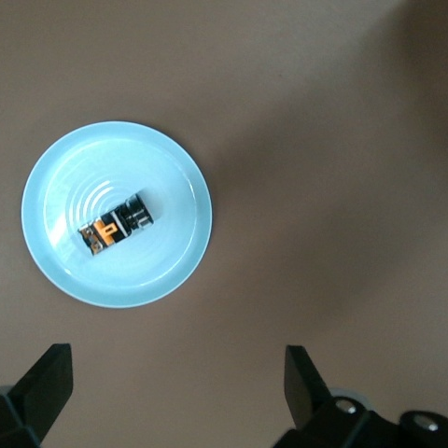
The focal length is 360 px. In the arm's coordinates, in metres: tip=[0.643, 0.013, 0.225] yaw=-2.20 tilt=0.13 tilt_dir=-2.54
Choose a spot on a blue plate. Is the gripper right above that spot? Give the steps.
Blue plate: pixel (172, 272)
Going straight down, the gripper lands at: (167, 260)
Error right in the picture ≈ 0.005 m
Error up in the picture ≈ -0.011 m
Picture right, in the arm's axes = (cos(yaw), sin(yaw)) = (cos(-2.20), sin(-2.20)) = (-0.589, -0.808)
Picture up, in the arm's axes = (-sin(yaw), cos(yaw)) = (0.808, -0.589)
Move = error right * picture right + error up * picture up = 0.005 * (-0.589, -0.808) + (-0.011) * (0.808, -0.589) = (-0.012, 0.002) m
Target = tip + move = (0.643, 0.013) + (-0.012, 0.002) = (0.631, 0.015) m
Distance to move = sqrt((-0.012)^2 + 0.002^2) = 0.012 m
Lined up (within 0.02 m)? 0.012 < 0.02, so yes
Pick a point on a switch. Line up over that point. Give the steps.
Switch: pixel (116, 226)
Going straight down, the gripper lands at: (167, 260)
Error right in the picture ≈ -0.047 m
Error up in the picture ≈ 0.042 m
Picture right, in the arm's axes = (cos(yaw), sin(yaw)) = (cos(-2.20), sin(-2.20)) = (-0.589, -0.808)
Picture up, in the arm's axes = (-sin(yaw), cos(yaw)) = (0.808, -0.589)
Move = error right * picture right + error up * picture up = -0.047 * (-0.589, -0.808) + 0.042 * (0.808, -0.589) = (0.062, 0.013) m
Target = tip + move = (0.643, 0.013) + (0.062, 0.013) = (0.705, 0.026) m
Distance to move = sqrt(0.062^2 + 0.013^2) = 0.063 m
Lined up already (within 0.02 m)? 0.063 >= 0.02, so no
